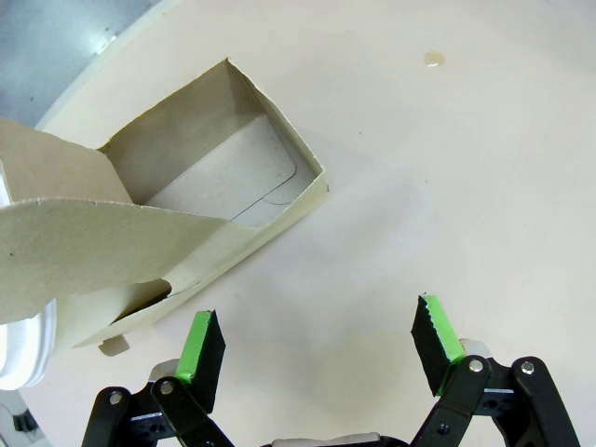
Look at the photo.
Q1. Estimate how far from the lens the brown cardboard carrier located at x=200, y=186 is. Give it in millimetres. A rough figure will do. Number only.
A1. 257

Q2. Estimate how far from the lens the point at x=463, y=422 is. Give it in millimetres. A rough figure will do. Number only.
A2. 65

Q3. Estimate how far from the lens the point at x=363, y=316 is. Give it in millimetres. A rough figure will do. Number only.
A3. 234

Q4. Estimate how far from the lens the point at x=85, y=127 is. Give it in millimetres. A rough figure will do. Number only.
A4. 280

